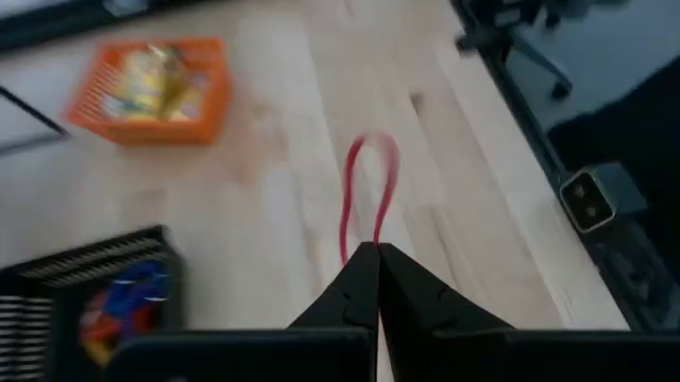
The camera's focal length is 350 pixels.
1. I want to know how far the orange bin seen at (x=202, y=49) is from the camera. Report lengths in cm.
39.3 centimetres
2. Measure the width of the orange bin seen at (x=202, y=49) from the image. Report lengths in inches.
6.4 inches
